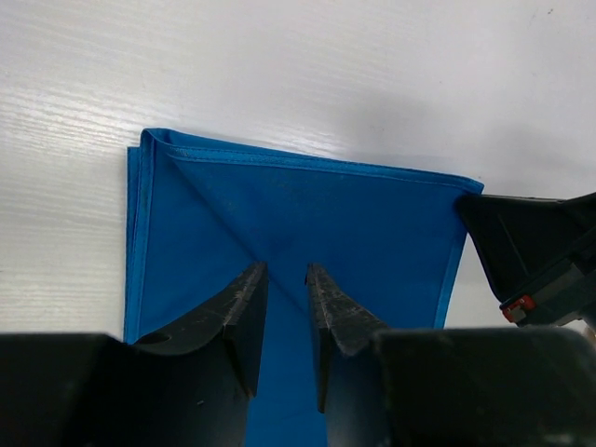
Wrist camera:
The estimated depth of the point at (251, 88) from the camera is 9.1 inches.
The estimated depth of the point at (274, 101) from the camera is 9.4 inches.
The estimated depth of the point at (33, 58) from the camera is 7.6 inches.
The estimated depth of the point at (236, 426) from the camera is 3.5 inches.
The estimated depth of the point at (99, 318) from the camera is 8.9 inches.
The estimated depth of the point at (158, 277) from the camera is 9.2 inches.
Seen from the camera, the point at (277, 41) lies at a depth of 9.1 inches.
